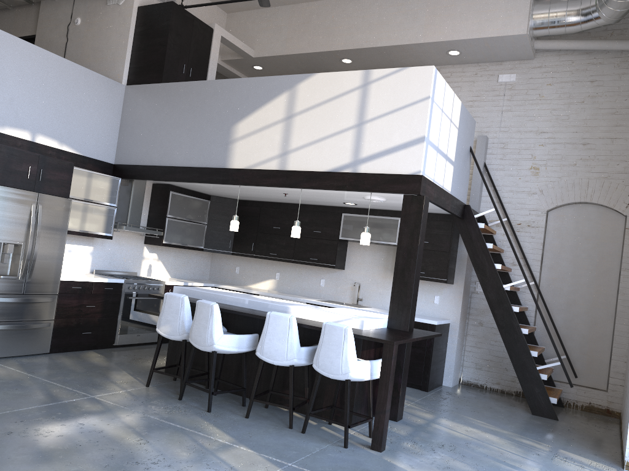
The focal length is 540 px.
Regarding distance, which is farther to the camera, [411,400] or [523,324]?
[523,324]

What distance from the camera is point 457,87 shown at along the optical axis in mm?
8043

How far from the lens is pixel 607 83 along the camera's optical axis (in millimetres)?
7094

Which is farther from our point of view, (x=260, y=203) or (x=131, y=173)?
(x=260, y=203)

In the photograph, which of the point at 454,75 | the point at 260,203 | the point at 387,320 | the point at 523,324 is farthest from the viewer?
the point at 260,203

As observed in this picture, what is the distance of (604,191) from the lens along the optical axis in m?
6.99

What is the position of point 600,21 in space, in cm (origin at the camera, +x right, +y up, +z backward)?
(347, 271, -661)

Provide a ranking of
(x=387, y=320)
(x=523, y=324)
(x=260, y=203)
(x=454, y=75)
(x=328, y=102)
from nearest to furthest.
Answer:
(x=387, y=320) < (x=328, y=102) < (x=523, y=324) < (x=454, y=75) < (x=260, y=203)

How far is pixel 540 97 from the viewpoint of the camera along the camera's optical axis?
7.47 m

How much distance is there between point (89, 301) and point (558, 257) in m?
5.99

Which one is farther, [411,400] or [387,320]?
[411,400]

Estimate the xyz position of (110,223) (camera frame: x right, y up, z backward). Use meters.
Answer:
(-2.65, 0.26, -7.06)

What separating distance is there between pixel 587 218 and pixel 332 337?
451 cm

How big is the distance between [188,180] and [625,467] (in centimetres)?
542

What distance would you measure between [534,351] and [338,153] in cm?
326

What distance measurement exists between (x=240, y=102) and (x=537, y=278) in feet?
14.7

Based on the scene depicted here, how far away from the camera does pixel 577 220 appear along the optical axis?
717cm

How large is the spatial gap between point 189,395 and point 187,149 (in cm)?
312

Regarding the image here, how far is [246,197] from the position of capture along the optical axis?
8466 mm

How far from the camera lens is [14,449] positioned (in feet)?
11.2

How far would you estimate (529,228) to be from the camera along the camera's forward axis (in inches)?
291

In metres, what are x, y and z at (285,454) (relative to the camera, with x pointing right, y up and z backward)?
(-0.21, -1.53, -3.94)

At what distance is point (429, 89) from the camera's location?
5.38m
